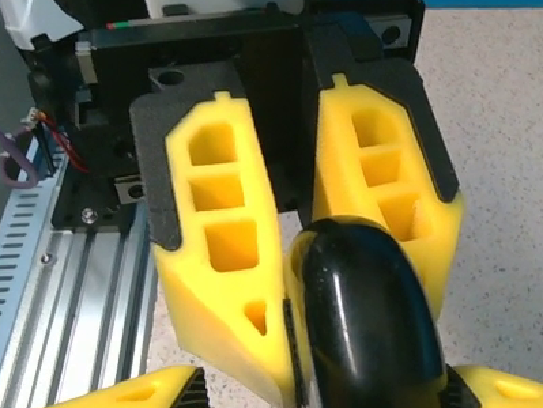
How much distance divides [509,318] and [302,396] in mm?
380

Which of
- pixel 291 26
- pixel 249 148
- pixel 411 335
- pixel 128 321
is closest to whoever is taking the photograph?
pixel 411 335

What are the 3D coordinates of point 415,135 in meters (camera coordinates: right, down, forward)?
(0.033, -0.016, 0.120)

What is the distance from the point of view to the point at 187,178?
0.361 ft

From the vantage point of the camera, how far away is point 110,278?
1.517ft

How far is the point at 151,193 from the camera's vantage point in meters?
0.110

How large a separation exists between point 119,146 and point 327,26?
0.067 m

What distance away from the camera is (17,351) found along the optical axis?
0.427 meters

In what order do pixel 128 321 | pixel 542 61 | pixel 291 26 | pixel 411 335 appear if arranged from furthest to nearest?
pixel 542 61
pixel 128 321
pixel 291 26
pixel 411 335

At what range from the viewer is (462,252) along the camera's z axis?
462 mm

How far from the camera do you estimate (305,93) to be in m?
0.142

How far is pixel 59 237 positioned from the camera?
1.606 ft

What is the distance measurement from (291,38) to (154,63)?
0.117ft

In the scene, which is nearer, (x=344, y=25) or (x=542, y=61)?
(x=344, y=25)

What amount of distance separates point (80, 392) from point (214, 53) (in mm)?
343

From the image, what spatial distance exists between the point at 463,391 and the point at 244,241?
0.051 meters

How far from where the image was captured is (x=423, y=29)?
66.0 centimetres

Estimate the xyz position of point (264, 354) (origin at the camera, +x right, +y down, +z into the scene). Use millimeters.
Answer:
(-1, 27, 98)

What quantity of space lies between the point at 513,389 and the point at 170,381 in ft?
0.170

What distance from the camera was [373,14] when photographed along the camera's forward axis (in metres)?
0.150

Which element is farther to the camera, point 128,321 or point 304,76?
point 128,321

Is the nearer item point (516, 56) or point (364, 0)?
point (364, 0)

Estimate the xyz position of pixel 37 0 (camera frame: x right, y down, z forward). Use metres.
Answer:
(-0.167, -0.146, 0.391)
